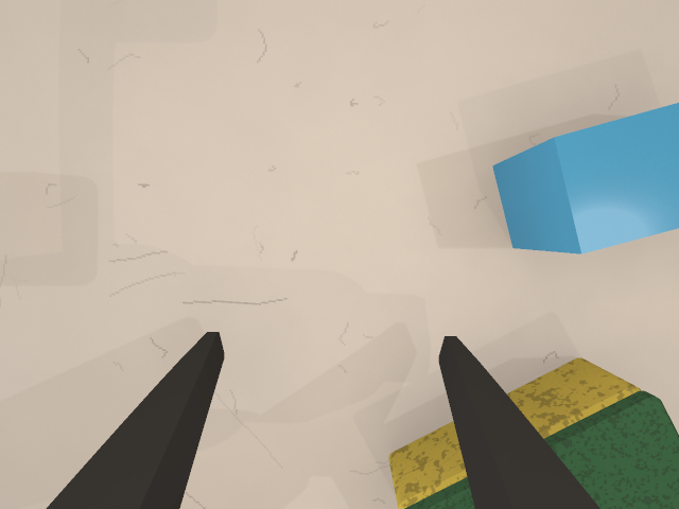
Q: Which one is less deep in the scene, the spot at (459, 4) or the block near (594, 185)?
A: The block near (594, 185)
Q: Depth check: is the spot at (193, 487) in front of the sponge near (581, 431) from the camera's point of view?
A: No
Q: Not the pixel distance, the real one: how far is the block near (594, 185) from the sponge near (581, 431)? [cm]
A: About 7.2cm
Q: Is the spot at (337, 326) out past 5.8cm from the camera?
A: Yes
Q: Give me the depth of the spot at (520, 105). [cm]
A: About 13.2cm
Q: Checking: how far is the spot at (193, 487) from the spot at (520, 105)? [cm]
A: About 20.0cm
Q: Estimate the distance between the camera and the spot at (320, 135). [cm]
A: About 13.4cm
